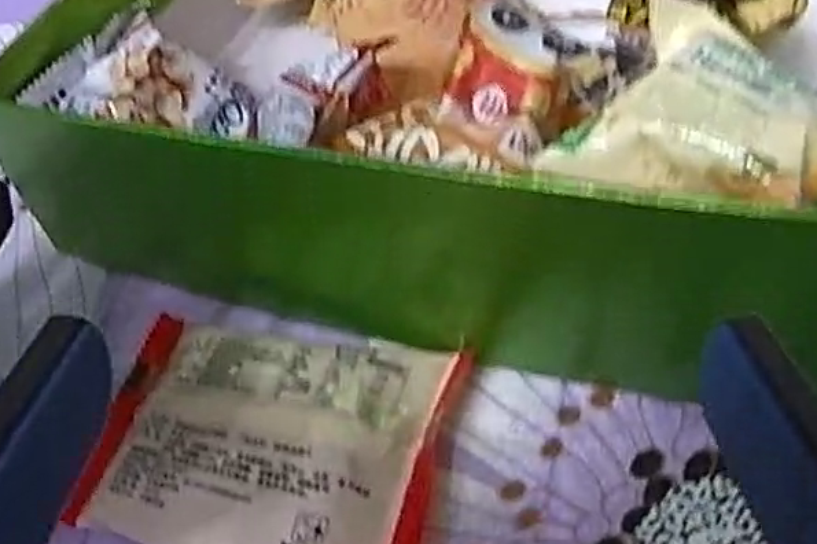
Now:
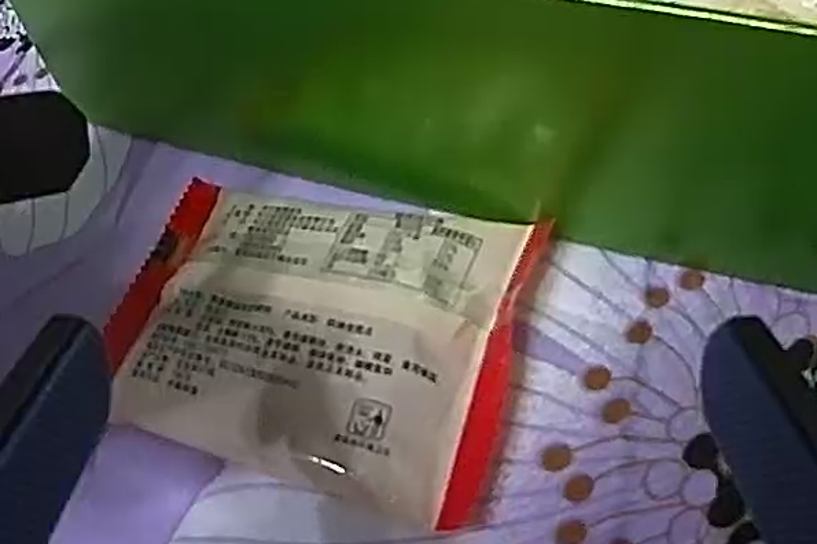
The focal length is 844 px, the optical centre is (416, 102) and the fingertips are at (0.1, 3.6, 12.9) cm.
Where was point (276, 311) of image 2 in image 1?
[231, 435]
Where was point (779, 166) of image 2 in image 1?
[665, 306]
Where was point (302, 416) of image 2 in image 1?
[254, 526]
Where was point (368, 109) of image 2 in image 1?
[311, 253]
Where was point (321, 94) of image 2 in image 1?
[269, 240]
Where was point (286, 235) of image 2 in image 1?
[240, 367]
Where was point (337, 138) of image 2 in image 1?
[285, 277]
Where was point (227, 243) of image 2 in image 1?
[190, 373]
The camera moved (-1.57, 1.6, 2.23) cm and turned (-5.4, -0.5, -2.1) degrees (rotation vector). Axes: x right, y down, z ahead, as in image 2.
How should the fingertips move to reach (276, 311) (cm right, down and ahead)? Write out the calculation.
In image 1: (231, 435)
Lens distortion: too large to triangulate
Depth by eye ≈ 17.0 cm
Right of the camera = (x − centre x) × depth ÷ focal length = (276 − 416) × 17.0 ÷ 844 = -2.8 cm
Down from the camera = (y − centre y) × depth ÷ focal length = (311 − 102) × 17.0 ÷ 844 = 4.2 cm
Offset = (right, down, depth) − fingertips = (-2.8, 4.2, 17.0) − (0.1, 3.6, 12.9) = (-2.9, 0.6, 4.1) cm
Between the fingers? no
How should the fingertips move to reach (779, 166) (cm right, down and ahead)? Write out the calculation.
In image 1: (665, 306)
Lens distortion: too large to triangulate
Depth by eye ≈ 14.2 cm
Right of the camera ≈ 6.5 cm
Down from the camera ≈ 1.2 cm
Offset = (right, down, depth) − fingertips = (6.5, 1.2, 14.2) − (0.1, 3.6, 12.9) = (6.4, -2.4, 1.3) cm
Between the fingers? no
